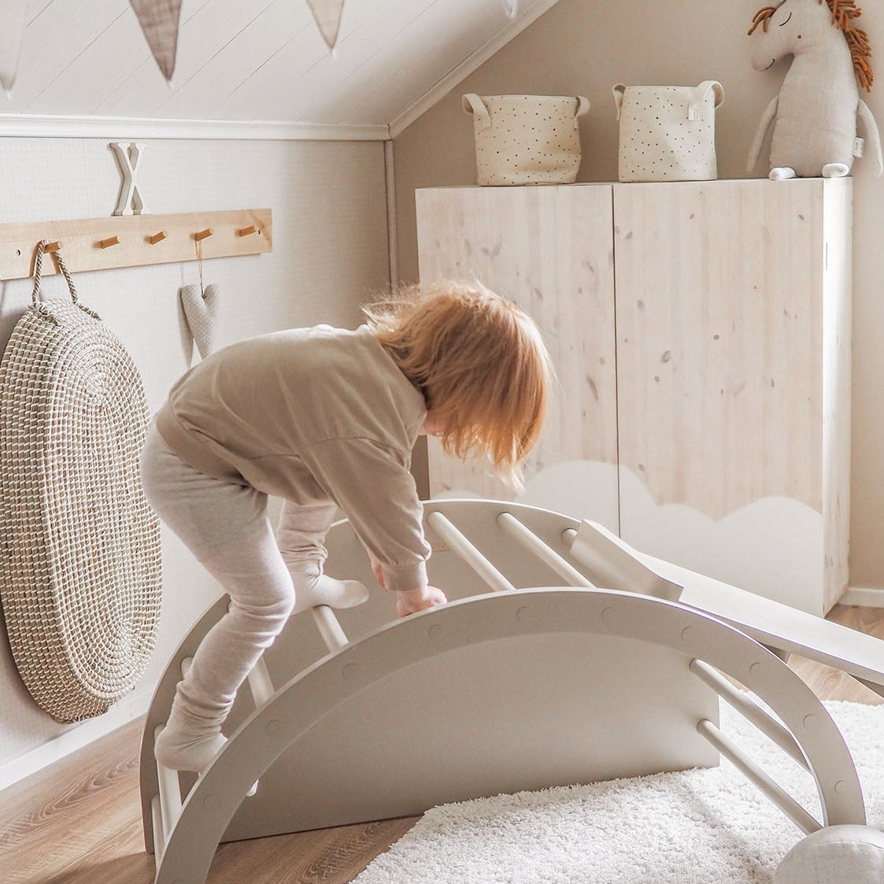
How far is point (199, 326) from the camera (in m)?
2.453
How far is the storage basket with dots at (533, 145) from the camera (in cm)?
274.6
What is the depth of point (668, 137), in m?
2.611
